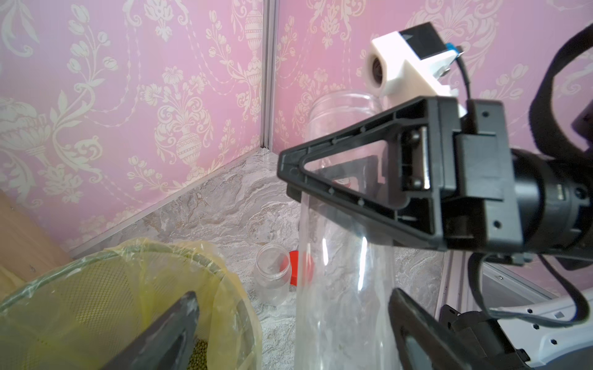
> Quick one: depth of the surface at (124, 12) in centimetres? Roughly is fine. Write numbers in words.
Thirty-nine centimetres
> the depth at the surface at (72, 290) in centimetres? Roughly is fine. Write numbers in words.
Twenty centimetres
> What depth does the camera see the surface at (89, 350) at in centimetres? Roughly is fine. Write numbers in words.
Twenty-four centimetres
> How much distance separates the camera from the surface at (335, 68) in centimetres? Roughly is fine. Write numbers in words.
Sixty-one centimetres
